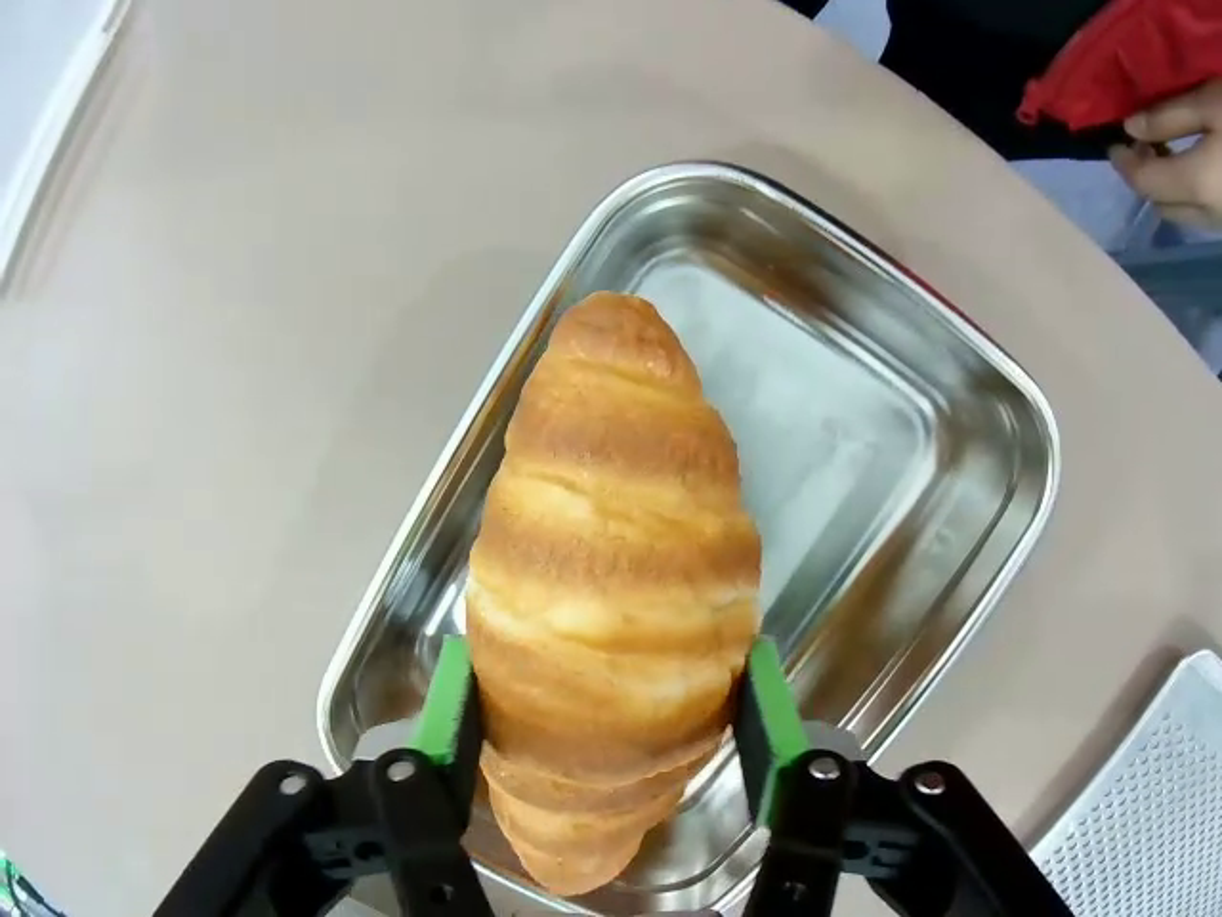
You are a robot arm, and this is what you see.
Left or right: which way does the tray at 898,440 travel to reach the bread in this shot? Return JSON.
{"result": "left"}
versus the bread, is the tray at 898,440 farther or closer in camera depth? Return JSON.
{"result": "farther"}
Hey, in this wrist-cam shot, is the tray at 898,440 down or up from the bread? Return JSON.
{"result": "up"}
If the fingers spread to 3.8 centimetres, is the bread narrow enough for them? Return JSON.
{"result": false}
